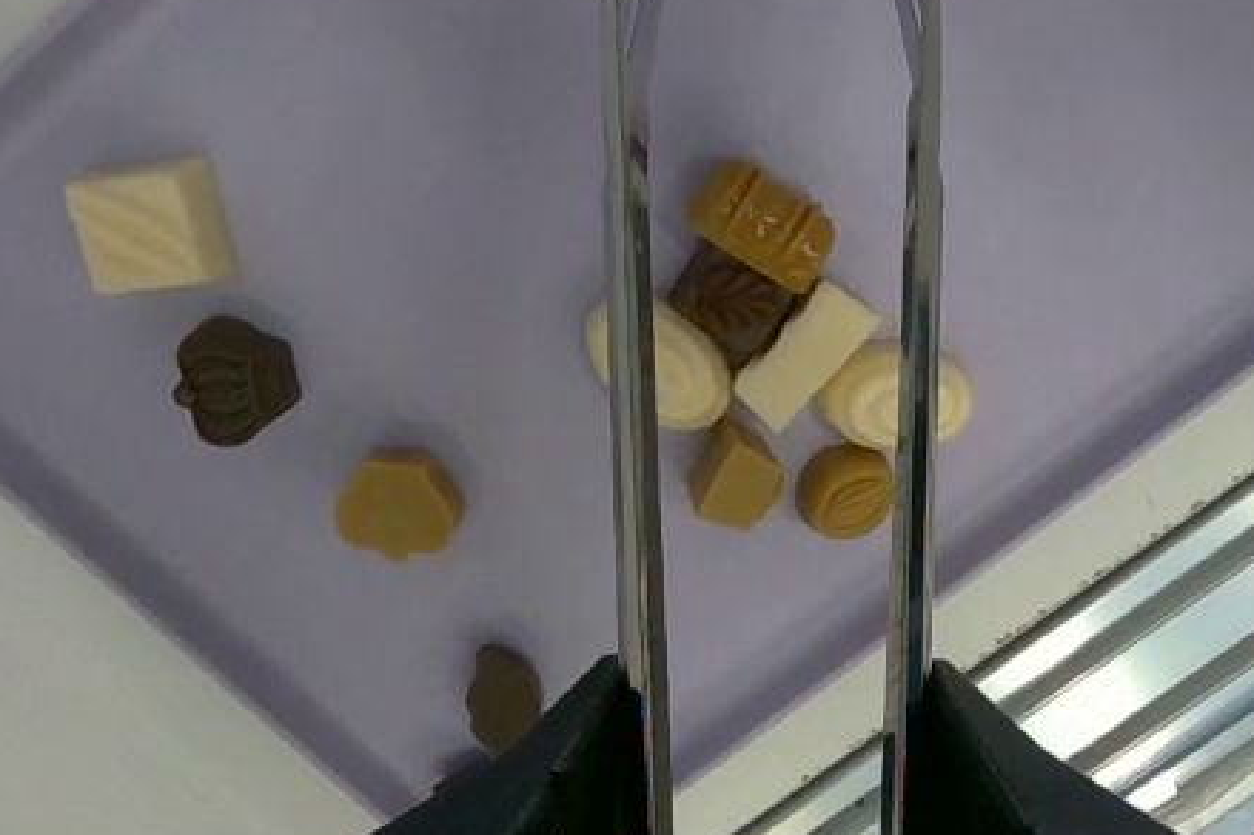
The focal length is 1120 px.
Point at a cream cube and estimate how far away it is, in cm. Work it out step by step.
Position in the image: (152, 220)
Endpoints: (141, 166), (161, 290)
Size in pixels = √((161 − 141)² + (290 − 166)²) = 126 px
Physical size ≈ 2.5 cm
Distance = focal length × physical size ÷ size in pixels = 1120 × 2.5 ÷ 126 = 22.2 cm
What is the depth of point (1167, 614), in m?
0.315
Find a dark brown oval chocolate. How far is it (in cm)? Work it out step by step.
Position in the image: (240, 380)
Endpoints: (199, 326), (267, 424)
Size in pixels = √((267 − 199)² + (424 − 326)²) = 119 px
Physical size ≈ 2.5 cm
Distance = focal length × physical size ÷ size in pixels = 1120 × 2.5 ÷ 119 = 23.5 cm
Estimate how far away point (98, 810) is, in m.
0.294
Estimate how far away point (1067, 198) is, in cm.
26.7
